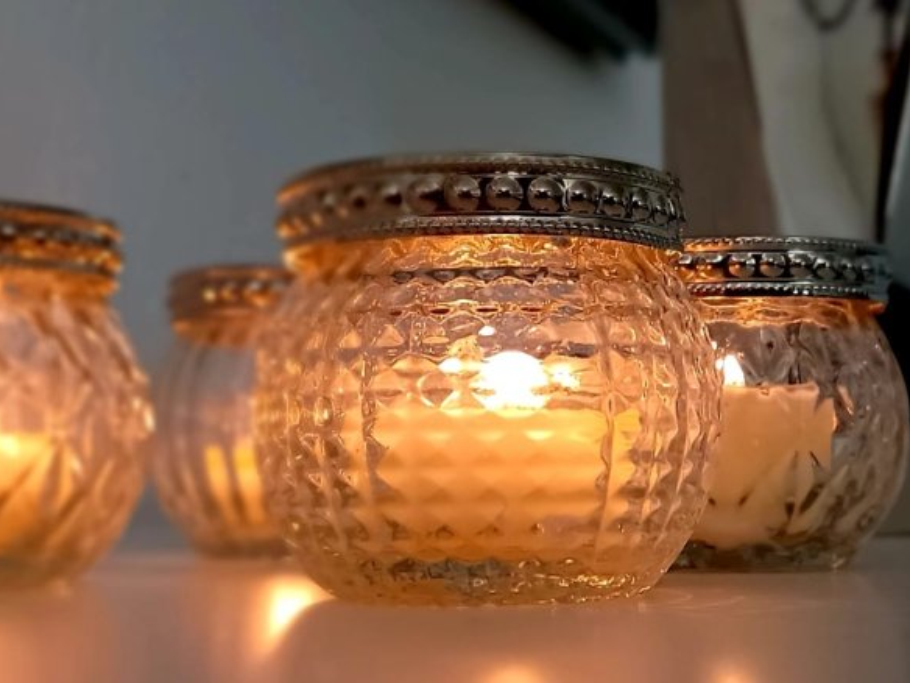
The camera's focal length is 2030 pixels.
Based on the photo, the length of the beaded metal rim at pixel x=483, y=200 is estimated at 6.6 cm.
From the image, the width of the textured glass jar at pixel x=483, y=379 is estimated at 7.5 cm.
Seen from the camera, the beaded metal rim at pixel x=483, y=200 lies at a depth of 33.2 cm.
The estimated distance from the beaded metal rim at pixel x=483, y=200 to the textured glass jar at pixel x=483, y=379 is 3.0 cm.
